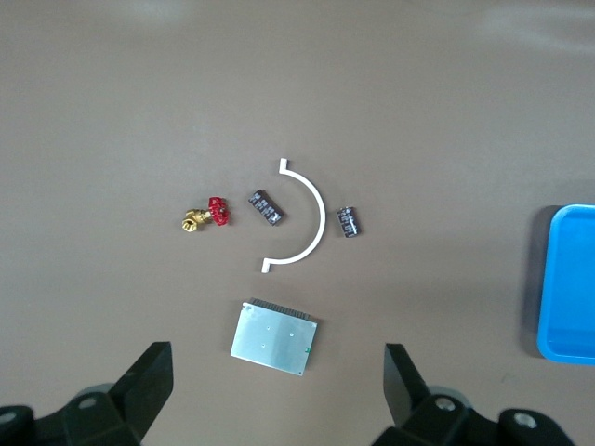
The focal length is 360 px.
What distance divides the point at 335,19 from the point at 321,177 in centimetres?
26.6

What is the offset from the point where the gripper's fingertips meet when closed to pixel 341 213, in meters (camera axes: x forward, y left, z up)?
(0.439, -0.079, 0.085)

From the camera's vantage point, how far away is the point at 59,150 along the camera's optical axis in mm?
650

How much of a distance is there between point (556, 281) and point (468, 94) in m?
0.350

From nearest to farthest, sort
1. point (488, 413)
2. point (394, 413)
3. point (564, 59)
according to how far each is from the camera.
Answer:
point (394, 413) < point (564, 59) < point (488, 413)

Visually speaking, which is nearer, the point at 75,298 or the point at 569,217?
the point at 569,217

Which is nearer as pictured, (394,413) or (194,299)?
(394,413)

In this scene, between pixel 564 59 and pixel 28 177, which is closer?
pixel 564 59

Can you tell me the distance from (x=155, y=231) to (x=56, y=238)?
19.2 centimetres

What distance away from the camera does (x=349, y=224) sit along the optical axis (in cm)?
60.1

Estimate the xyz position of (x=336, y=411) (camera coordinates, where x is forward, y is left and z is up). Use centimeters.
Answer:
(65.3, -6.5, -33.6)

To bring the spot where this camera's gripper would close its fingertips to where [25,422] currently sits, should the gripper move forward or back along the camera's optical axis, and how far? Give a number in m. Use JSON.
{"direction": "back", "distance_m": 0.067}

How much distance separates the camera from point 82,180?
652 mm

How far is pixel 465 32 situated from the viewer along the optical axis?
592 millimetres

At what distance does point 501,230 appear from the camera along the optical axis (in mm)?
611

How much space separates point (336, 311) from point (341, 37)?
0.472 metres

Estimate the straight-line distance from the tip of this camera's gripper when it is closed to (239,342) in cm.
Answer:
48.3

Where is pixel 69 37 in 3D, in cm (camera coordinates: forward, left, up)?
(63.4, 41.0, 33.6)

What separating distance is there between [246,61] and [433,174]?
0.374 m

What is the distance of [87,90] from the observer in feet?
2.096

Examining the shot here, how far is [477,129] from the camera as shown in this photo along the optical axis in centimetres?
60.2

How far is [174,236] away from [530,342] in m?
0.655

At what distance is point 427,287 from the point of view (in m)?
0.626

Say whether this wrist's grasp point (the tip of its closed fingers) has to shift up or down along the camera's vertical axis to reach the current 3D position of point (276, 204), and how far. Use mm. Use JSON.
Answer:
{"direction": "up", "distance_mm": 101}

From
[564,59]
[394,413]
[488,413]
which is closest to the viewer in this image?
[394,413]

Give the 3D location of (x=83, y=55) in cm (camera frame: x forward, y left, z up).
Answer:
(63.5, 38.6, 30.5)

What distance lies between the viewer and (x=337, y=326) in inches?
25.26
